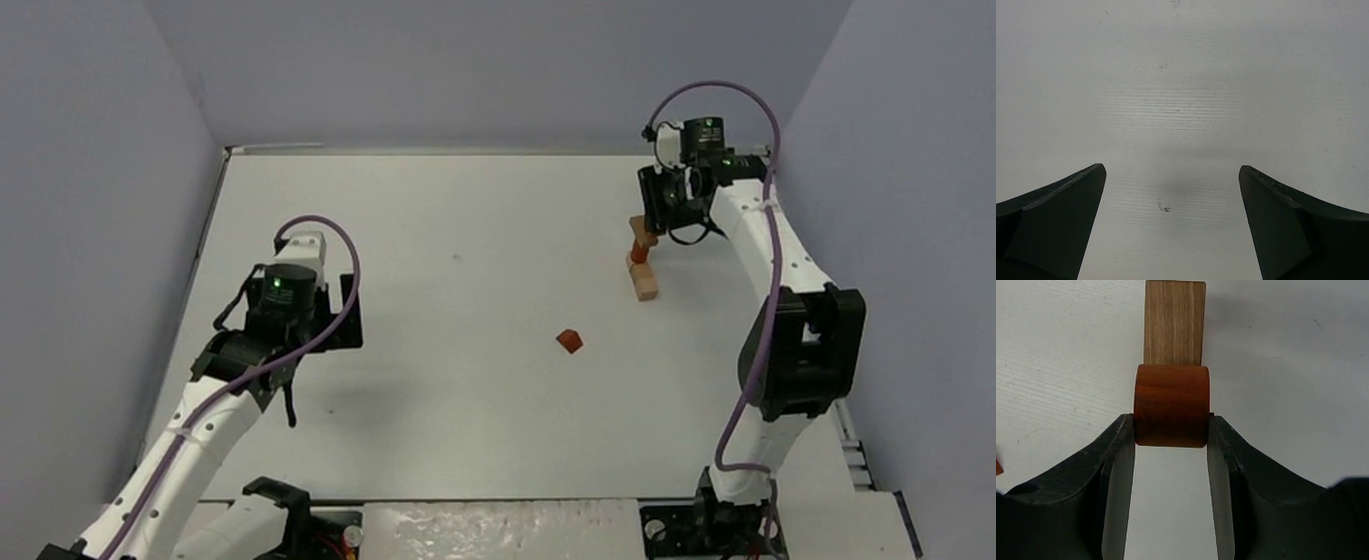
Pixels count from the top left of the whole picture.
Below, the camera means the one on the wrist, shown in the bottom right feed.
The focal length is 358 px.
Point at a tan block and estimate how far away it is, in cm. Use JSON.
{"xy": [1174, 319], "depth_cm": 17.9}
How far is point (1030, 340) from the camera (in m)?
0.284
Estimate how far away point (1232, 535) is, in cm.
8.1
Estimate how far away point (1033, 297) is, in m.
0.276
